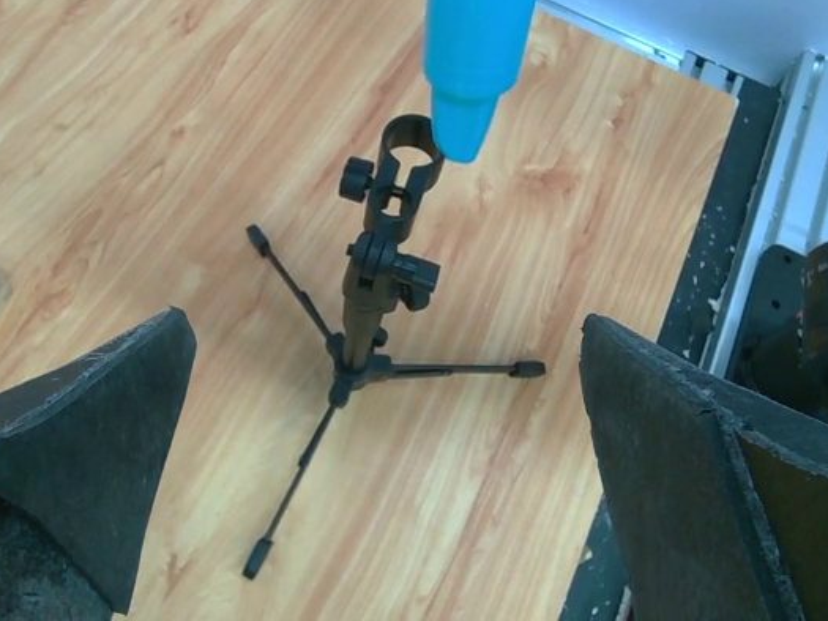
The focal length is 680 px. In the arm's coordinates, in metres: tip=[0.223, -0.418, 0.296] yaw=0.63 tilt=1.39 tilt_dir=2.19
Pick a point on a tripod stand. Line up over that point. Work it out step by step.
Tripod stand: pixel (388, 275)
Going straight down, the gripper lands at: (352, 509)
Error right in the image ≈ 0.008 m
Error up in the image ≈ 0.064 m
Image right, in the arm's axes = (cos(yaw), sin(yaw)) = (cos(0.63), sin(0.63)) = (0.808, 0.589)
Image up, in the arm's axes = (-sin(yaw), cos(yaw)) = (-0.589, 0.808)
Move = error right * image right + error up * image up = 0.008 * (0.808, 0.589) + 0.064 * (-0.589, 0.808) = (-0.031, 0.056) m
New position = tip + move = (0.223, -0.418) + (-0.031, 0.056) = (0.192, -0.362) m
Distance to move = sqrt((-0.031)^2 + 0.056^2) = 0.064 m
Lined up already (within 0.02 m)? 0.064 >= 0.02, so no
